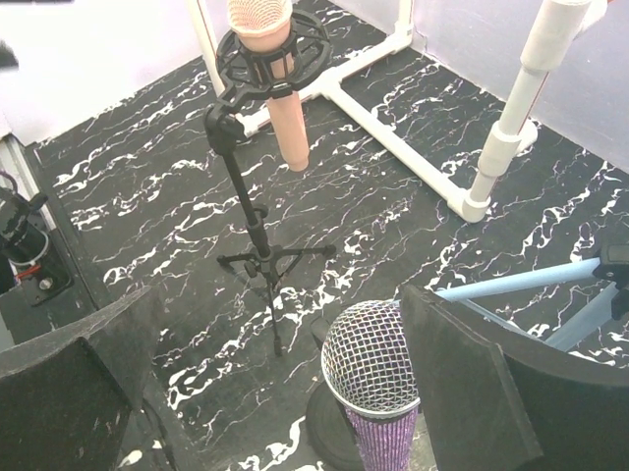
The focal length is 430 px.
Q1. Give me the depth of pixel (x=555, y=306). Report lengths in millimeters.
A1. 549 millimeters

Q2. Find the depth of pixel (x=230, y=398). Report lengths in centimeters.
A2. 51.9 centimeters

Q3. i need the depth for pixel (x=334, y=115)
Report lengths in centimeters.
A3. 76.4 centimeters

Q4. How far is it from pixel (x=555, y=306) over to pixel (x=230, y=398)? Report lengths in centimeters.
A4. 42.2 centimeters

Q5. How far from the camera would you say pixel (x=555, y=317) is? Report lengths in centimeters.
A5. 54.1 centimeters

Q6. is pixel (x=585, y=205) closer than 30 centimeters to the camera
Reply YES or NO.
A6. NO

